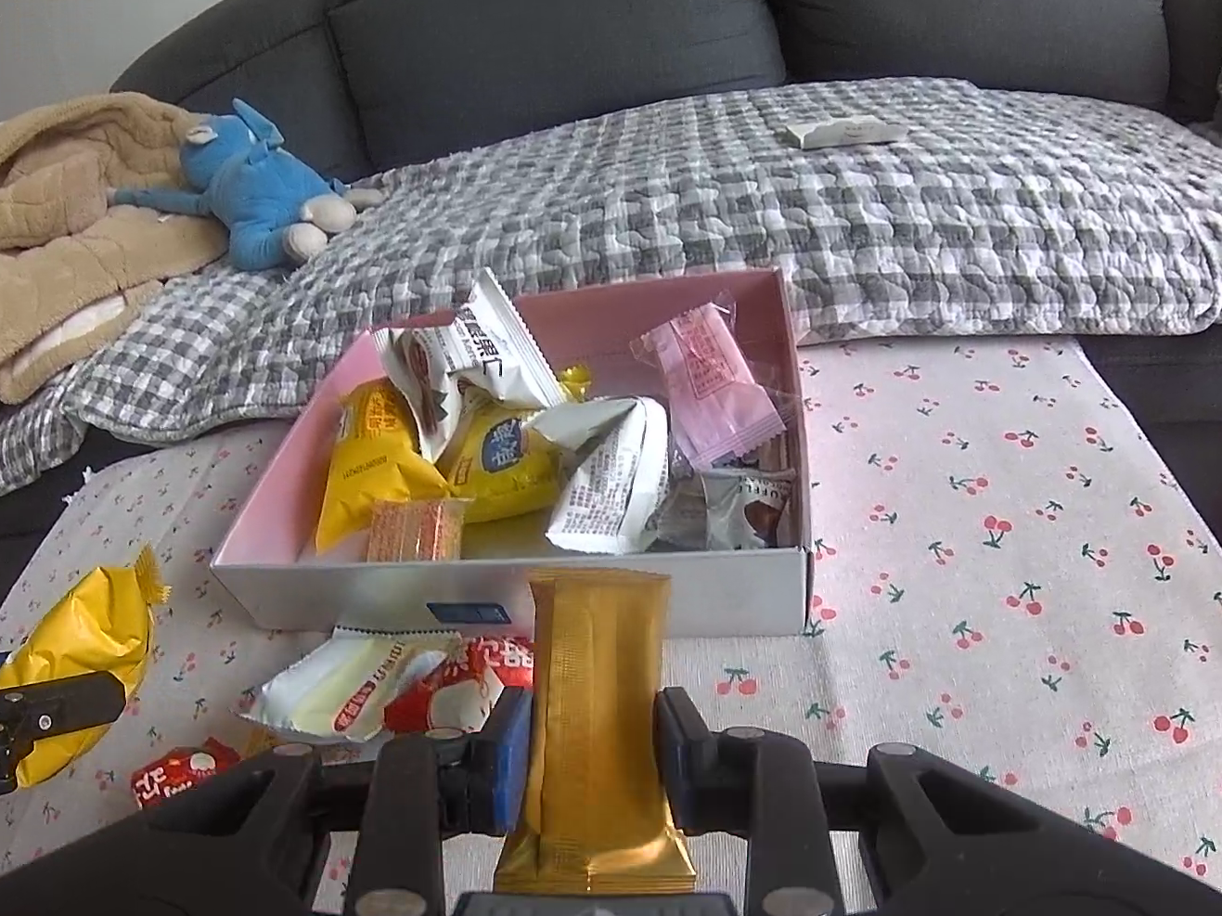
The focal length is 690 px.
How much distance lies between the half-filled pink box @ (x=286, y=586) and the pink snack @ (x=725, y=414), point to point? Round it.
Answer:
8 in.
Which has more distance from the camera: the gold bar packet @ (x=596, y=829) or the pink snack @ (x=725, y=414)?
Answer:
The pink snack.
